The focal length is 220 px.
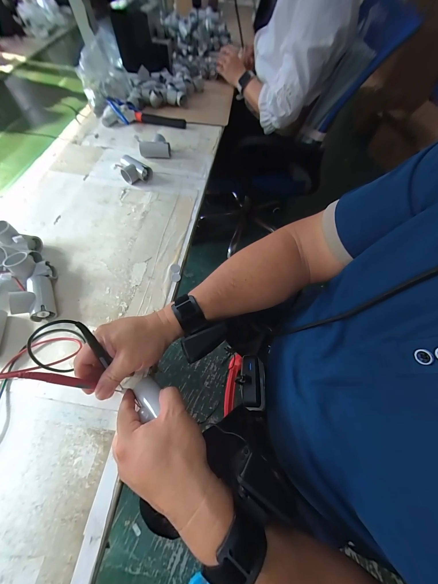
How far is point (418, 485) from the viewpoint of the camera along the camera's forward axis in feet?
0.516

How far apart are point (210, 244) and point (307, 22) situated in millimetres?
995

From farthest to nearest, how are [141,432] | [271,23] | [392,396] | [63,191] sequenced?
[271,23] > [63,191] > [141,432] > [392,396]

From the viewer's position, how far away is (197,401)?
3.211 ft

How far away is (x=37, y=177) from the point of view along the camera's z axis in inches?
20.72

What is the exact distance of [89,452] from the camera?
0.934ft

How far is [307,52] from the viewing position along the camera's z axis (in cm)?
55.7

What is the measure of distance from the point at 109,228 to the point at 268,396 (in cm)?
45.2

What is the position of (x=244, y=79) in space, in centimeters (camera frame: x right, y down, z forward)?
(8.6, -70.3, 71.2)

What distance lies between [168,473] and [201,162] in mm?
621

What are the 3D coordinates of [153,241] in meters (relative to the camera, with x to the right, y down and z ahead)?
(-0.136, -0.104, 0.448)

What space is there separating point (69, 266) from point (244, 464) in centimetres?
43.1

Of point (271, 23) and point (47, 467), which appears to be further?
point (271, 23)

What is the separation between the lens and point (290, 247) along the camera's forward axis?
0.300 m

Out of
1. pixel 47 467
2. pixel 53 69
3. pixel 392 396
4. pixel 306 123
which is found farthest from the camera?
pixel 53 69

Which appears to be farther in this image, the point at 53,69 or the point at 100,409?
the point at 53,69

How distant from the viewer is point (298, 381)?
0.877 feet

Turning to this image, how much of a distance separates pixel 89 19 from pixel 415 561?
3.961ft

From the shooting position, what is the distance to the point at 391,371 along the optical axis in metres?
0.186

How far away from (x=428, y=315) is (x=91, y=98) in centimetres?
95.8

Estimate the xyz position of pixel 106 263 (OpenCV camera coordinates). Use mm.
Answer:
(-219, -55, 420)

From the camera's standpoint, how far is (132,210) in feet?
1.594

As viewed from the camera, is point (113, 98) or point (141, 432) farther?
point (113, 98)
